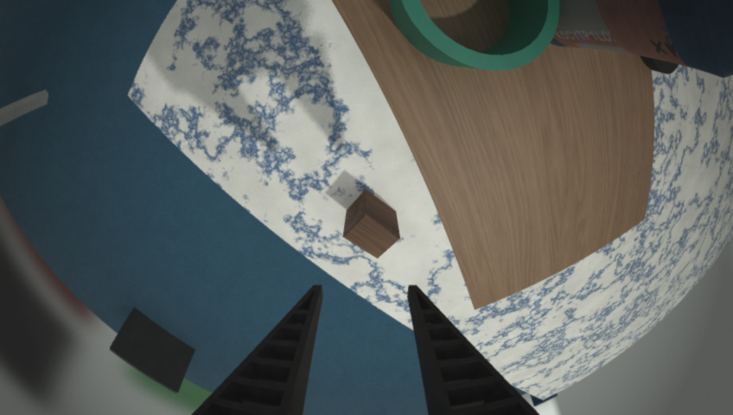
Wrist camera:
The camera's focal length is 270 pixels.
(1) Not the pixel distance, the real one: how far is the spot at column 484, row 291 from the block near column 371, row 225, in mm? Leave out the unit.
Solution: 178
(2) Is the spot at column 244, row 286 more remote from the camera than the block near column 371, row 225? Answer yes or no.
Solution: yes
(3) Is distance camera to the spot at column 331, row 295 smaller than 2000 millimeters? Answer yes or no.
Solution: yes
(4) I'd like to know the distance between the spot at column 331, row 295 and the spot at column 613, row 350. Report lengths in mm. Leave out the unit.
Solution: 1372
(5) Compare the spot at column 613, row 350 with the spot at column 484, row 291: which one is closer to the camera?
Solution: spot at column 484, row 291
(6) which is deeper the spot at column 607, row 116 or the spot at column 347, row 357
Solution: spot at column 347, row 357
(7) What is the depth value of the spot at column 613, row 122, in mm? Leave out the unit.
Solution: 163
